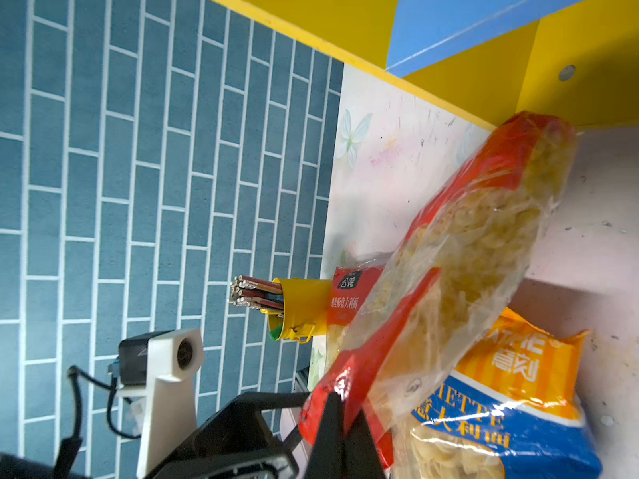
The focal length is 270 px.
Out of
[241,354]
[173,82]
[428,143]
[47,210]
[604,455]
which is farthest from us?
[241,354]

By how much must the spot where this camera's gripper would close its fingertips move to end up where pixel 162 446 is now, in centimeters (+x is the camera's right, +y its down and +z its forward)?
(-10.3, 6.7, 7.8)

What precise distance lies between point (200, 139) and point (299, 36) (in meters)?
0.408

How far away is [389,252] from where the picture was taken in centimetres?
36.7

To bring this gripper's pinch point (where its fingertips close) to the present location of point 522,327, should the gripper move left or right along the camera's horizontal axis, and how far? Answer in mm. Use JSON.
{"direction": "right", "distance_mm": 137}

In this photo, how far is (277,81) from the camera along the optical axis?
0.542 m

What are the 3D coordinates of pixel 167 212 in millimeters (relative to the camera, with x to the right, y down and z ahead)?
(-262, -42, 491)

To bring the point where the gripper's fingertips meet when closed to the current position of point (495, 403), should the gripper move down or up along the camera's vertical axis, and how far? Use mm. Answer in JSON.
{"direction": "down", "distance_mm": 52}

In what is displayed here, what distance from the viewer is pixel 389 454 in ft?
0.843

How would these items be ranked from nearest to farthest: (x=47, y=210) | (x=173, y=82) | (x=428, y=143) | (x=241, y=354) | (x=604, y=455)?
(x=604, y=455), (x=428, y=143), (x=47, y=210), (x=173, y=82), (x=241, y=354)

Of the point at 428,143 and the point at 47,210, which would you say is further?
the point at 47,210

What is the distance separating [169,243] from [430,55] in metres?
0.491

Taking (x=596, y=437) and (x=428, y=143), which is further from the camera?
(x=428, y=143)

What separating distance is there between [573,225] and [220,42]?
1.861 ft

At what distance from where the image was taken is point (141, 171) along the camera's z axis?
46.9cm

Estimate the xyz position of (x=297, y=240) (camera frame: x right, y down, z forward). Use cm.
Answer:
(-4.6, 0.5, 60.0)

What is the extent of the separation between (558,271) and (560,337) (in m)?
0.045

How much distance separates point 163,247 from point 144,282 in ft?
0.206

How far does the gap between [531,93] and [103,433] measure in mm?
759

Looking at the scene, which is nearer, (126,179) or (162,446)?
(162,446)

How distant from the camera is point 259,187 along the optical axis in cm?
55.2

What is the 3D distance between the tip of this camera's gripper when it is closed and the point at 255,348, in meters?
0.543

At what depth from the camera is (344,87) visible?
0.521 meters

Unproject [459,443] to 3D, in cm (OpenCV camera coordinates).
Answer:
(10.7, 14.6, 19.4)

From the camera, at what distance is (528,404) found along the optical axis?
15.9 cm

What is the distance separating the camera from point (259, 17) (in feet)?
0.454

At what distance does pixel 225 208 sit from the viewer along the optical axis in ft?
1.741
